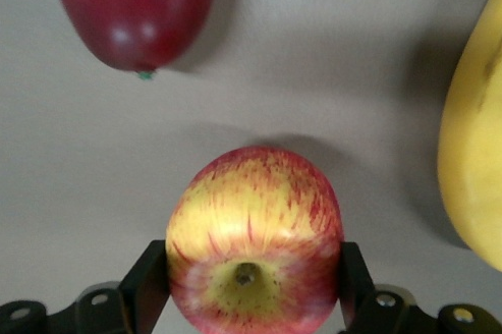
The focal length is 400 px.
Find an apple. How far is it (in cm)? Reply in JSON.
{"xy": [256, 227], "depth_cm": 12.8}
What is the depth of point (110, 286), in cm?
12.4
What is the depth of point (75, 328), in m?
0.101
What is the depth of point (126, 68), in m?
0.164
